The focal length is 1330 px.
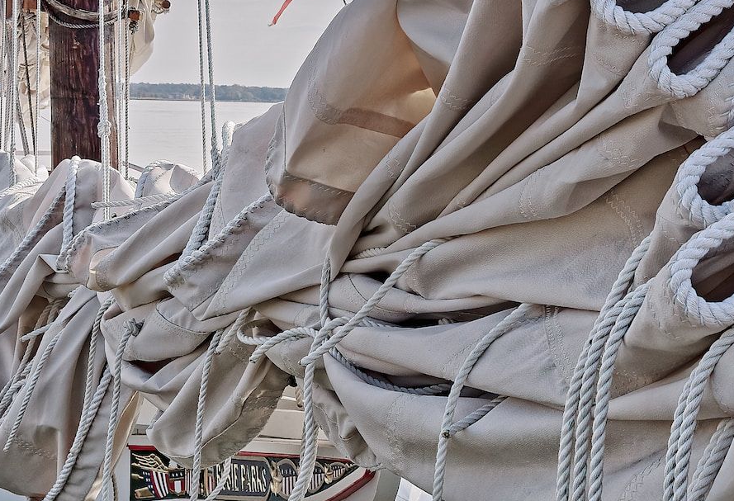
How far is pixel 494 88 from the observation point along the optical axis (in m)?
1.84

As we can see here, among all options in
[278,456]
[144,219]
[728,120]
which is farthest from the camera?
[278,456]

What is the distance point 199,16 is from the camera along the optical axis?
14.5 feet

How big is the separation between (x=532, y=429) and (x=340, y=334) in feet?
1.48

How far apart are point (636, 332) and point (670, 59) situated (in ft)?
1.15

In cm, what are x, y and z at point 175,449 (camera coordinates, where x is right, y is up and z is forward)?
(-40, -42, 280)

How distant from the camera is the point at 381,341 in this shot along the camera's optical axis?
205 centimetres

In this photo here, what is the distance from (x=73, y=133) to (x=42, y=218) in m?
1.86

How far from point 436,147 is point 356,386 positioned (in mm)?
405

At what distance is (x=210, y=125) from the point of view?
473cm

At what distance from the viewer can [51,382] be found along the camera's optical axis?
309 centimetres

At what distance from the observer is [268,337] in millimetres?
2478

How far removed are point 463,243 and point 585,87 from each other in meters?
0.37

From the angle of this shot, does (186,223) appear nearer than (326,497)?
Yes

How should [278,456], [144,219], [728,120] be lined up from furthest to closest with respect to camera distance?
[278,456], [144,219], [728,120]

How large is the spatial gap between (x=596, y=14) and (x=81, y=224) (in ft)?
6.37

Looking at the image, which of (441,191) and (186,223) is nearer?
(441,191)

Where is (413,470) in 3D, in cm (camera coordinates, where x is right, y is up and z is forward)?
(7, -33, 202)

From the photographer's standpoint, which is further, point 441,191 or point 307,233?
point 307,233

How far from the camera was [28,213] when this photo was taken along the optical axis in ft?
11.2

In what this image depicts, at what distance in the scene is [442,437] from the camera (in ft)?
6.20

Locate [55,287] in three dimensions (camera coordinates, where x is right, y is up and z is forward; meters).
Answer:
(-0.77, -0.09, 3.25)

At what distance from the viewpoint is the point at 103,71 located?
13.6 feet
